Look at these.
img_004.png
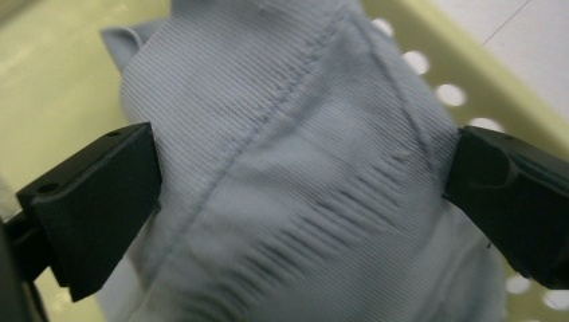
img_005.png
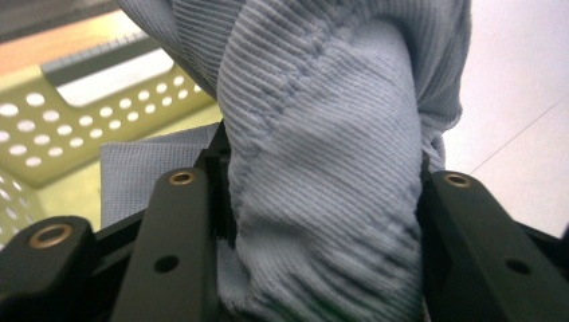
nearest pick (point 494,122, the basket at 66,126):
The basket at 66,126
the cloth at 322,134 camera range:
67 mm
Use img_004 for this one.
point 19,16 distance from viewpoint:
154 mm
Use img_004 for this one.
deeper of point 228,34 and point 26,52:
Point 26,52
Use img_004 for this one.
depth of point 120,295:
122 mm
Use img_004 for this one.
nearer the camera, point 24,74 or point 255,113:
Point 255,113
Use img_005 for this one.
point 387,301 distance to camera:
67 mm
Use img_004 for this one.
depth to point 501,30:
173 mm
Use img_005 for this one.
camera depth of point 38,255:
55 mm
